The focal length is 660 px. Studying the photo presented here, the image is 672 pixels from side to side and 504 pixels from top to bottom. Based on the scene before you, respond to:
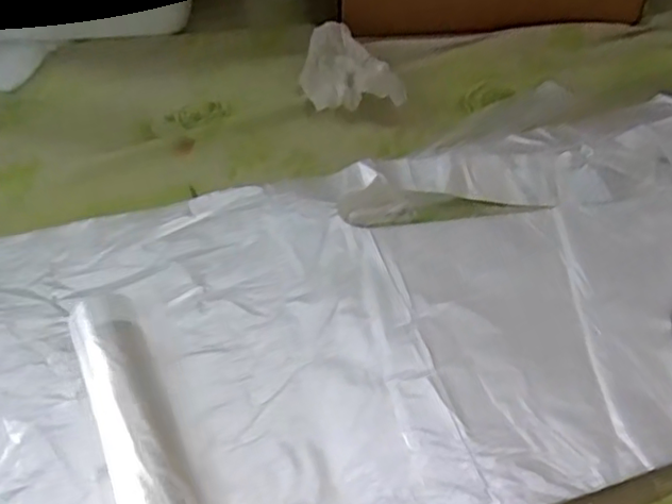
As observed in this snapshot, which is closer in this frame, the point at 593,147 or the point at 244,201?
the point at 244,201

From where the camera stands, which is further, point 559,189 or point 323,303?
point 559,189

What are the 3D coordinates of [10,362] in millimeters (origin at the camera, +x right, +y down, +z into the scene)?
(-203, 69, 409)

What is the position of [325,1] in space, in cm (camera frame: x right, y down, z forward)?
(-1.2, -29.8, 78.1)

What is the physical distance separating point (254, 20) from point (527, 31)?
12.38 inches

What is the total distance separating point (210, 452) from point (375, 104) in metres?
0.362

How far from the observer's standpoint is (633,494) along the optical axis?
389mm

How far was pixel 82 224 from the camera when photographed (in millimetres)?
500

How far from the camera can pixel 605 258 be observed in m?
0.488

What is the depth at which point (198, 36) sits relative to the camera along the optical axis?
0.719 meters

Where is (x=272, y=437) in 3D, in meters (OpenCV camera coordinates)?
(-0.037, 0.110, 0.389)

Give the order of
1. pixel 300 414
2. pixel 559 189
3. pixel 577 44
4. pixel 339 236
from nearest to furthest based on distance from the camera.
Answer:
pixel 300 414
pixel 339 236
pixel 559 189
pixel 577 44

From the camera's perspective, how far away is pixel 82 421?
38.4 centimetres

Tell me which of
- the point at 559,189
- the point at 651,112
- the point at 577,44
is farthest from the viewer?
the point at 577,44

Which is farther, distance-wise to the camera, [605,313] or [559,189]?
[559,189]

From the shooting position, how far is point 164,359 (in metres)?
0.412

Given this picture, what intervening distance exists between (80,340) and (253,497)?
141mm

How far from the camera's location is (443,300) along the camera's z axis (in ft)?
1.510

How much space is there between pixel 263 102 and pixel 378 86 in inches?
4.42

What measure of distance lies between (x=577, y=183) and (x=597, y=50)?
0.239 meters

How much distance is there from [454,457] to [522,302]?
134 mm

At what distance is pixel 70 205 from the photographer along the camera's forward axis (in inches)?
21.07

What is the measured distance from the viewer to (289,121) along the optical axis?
2.020 feet
